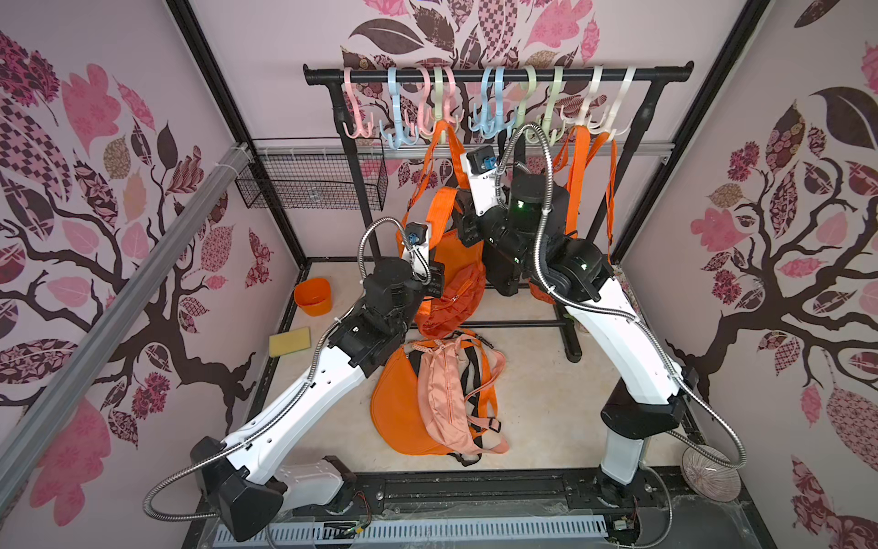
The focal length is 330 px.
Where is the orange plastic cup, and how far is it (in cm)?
(309, 293), 112.6 cm
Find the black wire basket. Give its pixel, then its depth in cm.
(356, 181), 71.6 cm
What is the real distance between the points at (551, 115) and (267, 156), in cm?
76.2
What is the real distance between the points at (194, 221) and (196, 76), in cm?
34.7
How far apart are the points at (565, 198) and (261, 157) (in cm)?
89.7
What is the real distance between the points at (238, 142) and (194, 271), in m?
0.373
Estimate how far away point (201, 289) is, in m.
0.769
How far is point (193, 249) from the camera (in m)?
0.741
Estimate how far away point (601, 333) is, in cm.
44.0
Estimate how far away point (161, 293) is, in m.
0.655
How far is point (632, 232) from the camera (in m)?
1.157
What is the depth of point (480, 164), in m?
0.452
